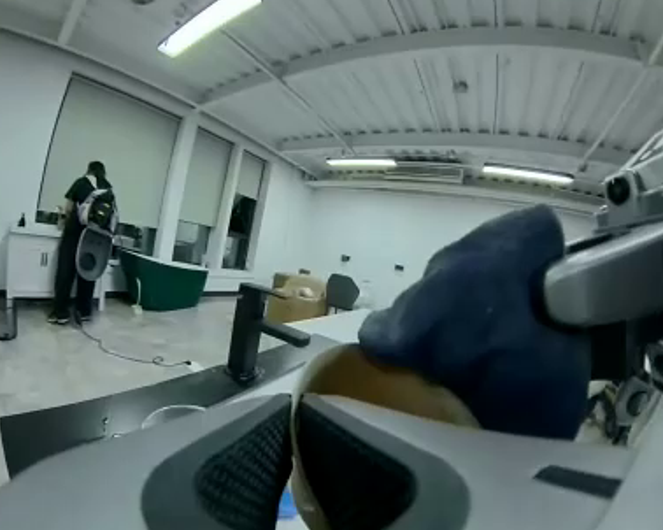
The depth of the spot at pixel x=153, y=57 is 7.0ft.
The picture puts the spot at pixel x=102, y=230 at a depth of 5.9ft.
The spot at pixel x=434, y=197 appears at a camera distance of 15.2ft.
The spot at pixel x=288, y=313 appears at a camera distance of 10.4ft.
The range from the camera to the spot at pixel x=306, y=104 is 9.5ft.
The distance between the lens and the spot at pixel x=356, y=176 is 16.5ft.
